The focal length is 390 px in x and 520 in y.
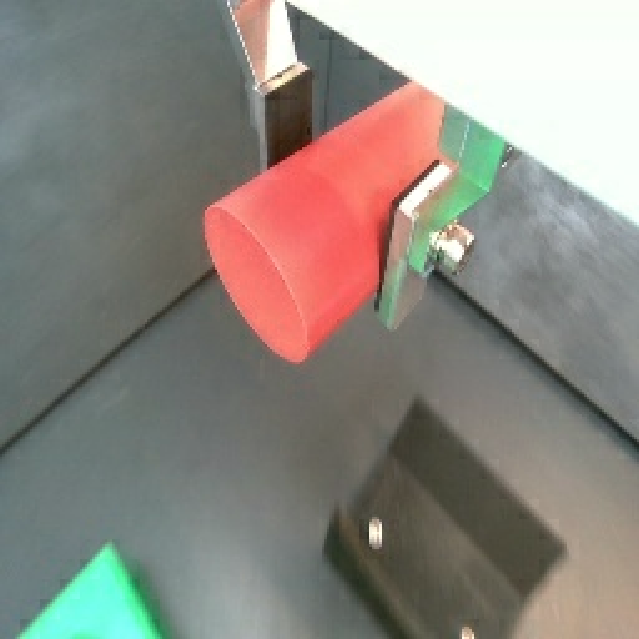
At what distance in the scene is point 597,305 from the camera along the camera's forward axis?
32.9cm

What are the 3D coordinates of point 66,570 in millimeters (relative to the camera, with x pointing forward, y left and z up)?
(261, 166, -126)

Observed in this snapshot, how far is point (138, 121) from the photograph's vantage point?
12.96 inches

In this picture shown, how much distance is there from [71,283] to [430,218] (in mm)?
299

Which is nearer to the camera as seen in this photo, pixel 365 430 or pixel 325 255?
pixel 325 255

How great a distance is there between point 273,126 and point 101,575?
0.205 meters

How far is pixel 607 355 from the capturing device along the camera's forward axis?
12.83 inches

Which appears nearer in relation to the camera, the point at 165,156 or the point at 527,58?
the point at 527,58

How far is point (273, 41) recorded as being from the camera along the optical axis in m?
0.138

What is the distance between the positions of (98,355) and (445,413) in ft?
0.959

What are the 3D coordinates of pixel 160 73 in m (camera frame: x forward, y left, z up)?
(0.337, 0.131, 0.162)

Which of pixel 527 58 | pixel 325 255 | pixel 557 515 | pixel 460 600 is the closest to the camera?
pixel 527 58

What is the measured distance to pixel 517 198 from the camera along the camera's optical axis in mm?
356

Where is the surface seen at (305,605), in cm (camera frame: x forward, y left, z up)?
(26.0, 0.4, -14.3)

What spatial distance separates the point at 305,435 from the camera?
0.314m

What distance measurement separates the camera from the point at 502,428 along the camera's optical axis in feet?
1.067

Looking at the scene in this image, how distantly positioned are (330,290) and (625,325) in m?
0.322

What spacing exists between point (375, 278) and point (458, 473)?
191mm

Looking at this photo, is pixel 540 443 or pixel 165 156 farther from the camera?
pixel 165 156

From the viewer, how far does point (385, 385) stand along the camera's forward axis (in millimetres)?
338

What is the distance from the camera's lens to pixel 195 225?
14.29 inches

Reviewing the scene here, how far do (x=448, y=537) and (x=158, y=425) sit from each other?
0.749 feet

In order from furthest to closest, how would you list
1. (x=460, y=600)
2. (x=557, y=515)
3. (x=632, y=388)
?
(x=632, y=388)
(x=557, y=515)
(x=460, y=600)
